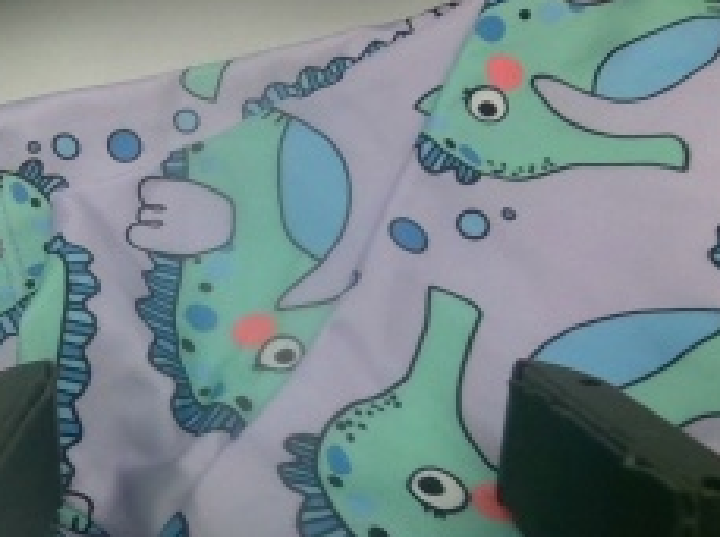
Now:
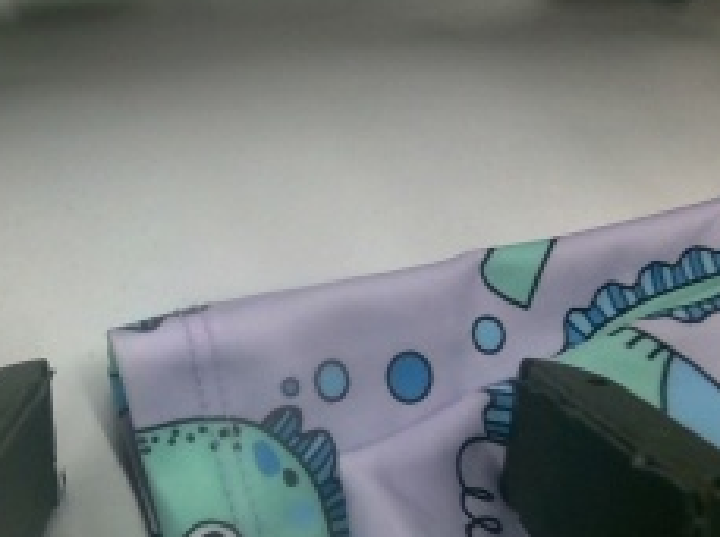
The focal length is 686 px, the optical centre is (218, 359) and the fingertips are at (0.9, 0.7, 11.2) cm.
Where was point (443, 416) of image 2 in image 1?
[145, 169]
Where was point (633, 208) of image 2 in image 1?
[291, 39]
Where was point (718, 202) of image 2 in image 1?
[354, 30]
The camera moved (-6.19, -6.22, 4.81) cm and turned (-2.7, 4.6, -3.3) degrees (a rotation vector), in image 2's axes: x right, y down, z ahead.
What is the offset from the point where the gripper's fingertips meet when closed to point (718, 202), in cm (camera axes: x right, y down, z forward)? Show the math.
Match in image 1: (354, 30)
Lens distortion: small
Without the rotation = (354, 30) rotated by (2.7, -4.6, 3.3) degrees = (320, 1)
Shift in x = 320 - 718 = -398 px
Pixels from centre = 320 - 218 = 102 px
Depth = (focal length * move right - pixels from centre * move ahead) / shift = (686 * (-6.19) - 102 * 4.81) / (-398) = (-4246.34 - 490.62) / (-398) = -4736.96 / (-398) = 11.9 cm
Right of the camera = (x - centre x) * depth / focal length = (718 - 218) * 11.9 / 686 = 8.7 cm
Down from the camera = (y - centre y) * depth / focal length = (202 - 359) * 11.9 / 686 = -2.7 cm
Offset = (right, down, depth) - fingertips = (8.7, -2.7, 11.9) - (0.9, 0.7, 11.2) = (7.8, -3.4, 0.7) cm
Between the fingers? no
